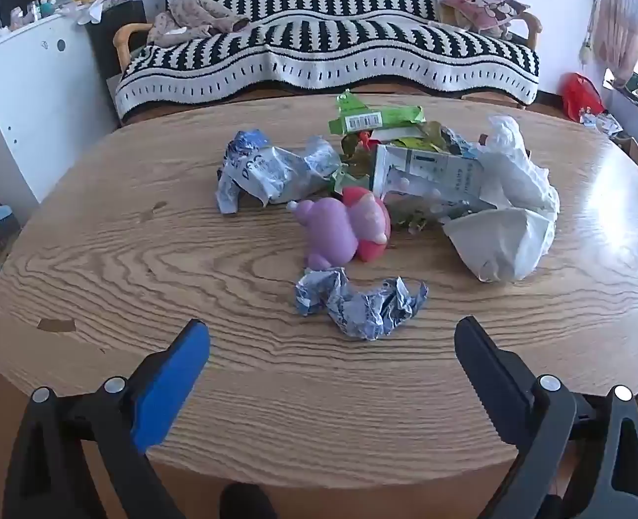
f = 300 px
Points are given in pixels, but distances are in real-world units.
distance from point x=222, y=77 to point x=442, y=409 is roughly 41.0 inches
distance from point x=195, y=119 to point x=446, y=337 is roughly 19.8 inches
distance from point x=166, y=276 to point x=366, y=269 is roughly 7.1 inches
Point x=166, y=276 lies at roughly 10.0 inches from the camera.
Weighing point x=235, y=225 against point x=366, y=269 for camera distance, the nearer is point x=366, y=269.
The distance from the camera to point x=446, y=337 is 8.1 inches.
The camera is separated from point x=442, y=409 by 6.8 inches.
